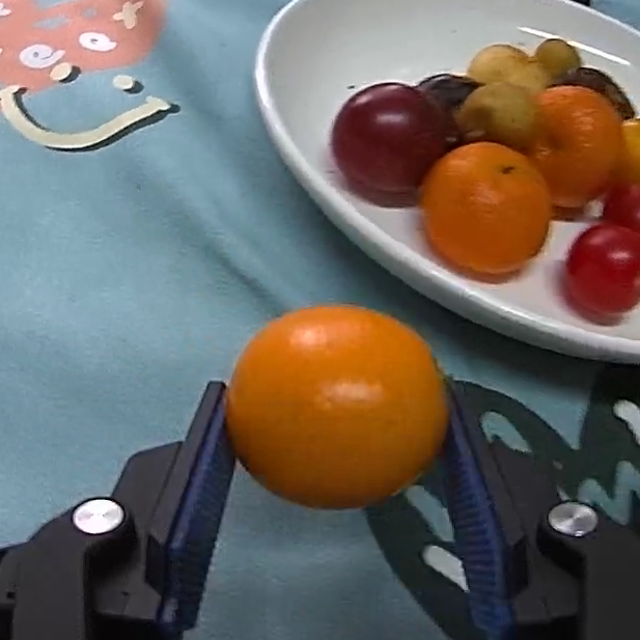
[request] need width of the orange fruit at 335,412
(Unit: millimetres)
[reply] Around 37 millimetres across.
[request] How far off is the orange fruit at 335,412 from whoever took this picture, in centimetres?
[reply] Depth: 9.7 centimetres.
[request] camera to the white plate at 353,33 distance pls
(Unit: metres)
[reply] The white plate at 353,33 sits about 0.298 metres away.
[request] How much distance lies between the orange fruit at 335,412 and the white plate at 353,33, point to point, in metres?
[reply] Roughly 0.236 metres in a straight line.
